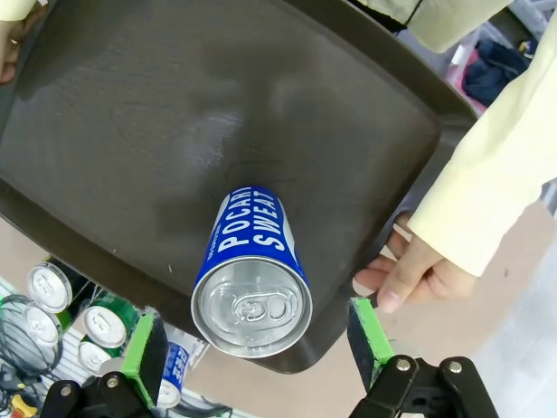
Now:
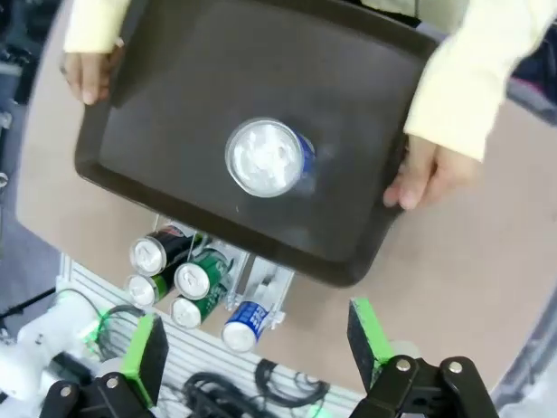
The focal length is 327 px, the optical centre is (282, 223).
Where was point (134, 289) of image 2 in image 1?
[33, 322]
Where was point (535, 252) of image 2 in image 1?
[475, 307]
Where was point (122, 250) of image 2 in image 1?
[18, 246]
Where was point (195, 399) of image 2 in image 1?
hidden
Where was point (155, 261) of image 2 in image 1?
[59, 297]
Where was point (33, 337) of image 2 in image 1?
out of view
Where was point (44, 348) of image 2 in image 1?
out of view
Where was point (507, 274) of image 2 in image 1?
[444, 325]
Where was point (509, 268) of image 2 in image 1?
[447, 319]
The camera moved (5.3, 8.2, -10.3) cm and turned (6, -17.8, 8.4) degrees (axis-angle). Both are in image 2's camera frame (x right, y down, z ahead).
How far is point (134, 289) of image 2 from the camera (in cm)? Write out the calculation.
Same point in image 1: (33, 322)
Lens distortion: too large to triangulate
Estimated depth ~ 44.2 cm
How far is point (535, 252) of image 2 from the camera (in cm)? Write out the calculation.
Same point in image 1: (475, 307)
Lens distortion: too large to triangulate
Estimated depth ~ 46.3 cm
